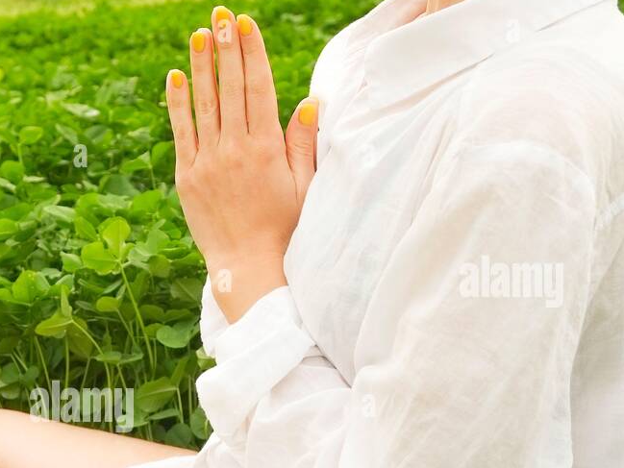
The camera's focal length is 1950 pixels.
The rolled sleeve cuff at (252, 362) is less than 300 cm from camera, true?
Yep

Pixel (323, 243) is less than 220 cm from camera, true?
Yep

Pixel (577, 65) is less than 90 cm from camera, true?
Nope

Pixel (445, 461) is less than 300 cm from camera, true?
Yep

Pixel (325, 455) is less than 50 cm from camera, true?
Nope

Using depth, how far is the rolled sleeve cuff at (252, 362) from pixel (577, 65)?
26.7 cm

